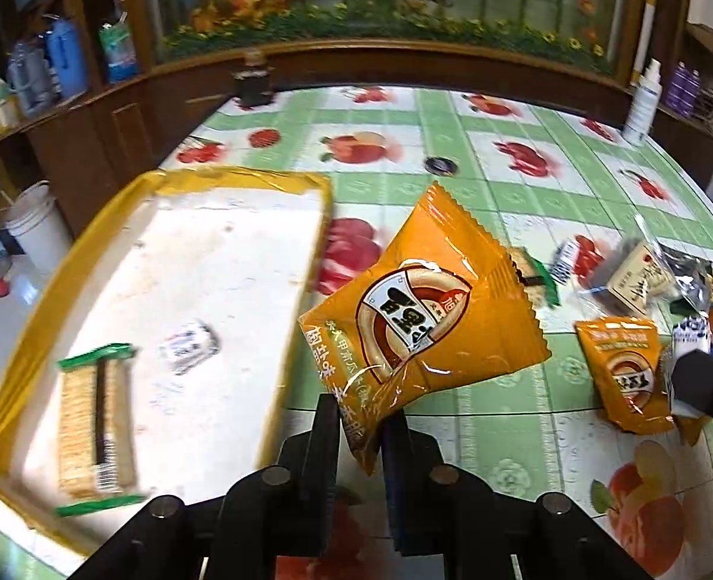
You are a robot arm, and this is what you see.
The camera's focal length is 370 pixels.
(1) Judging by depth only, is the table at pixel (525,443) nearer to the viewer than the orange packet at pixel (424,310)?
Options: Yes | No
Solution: No
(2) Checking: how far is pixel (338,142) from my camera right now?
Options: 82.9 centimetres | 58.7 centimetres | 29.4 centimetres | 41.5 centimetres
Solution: 41.5 centimetres
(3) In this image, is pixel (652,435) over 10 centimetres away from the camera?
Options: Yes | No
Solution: Yes
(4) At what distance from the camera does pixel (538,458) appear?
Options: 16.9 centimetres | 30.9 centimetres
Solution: 16.9 centimetres
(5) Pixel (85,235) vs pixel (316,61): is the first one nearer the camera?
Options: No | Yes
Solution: Yes
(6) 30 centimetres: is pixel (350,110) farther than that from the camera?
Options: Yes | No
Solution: Yes
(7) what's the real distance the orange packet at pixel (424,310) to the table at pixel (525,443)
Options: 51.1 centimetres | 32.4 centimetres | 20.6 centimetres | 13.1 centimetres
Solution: 13.1 centimetres
